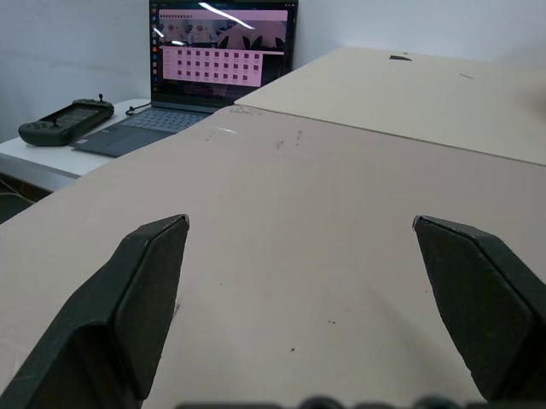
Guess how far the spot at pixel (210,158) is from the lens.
Depth: 0.245m.

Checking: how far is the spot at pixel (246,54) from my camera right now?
Roughly 0.692m from the viewpoint.

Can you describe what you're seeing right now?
I see a mostly bare, pale tabletop between two dark gripper fingers, with an open laptop and a dark handheld controller on a white surface in the background.

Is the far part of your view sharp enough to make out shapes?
Yes, reasonably sharp.

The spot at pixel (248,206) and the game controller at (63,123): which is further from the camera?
The game controller at (63,123), I'd say.

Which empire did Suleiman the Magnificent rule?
The Ottoman Empire.

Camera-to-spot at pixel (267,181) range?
0.218m.

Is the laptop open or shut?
Open, with its screen on.

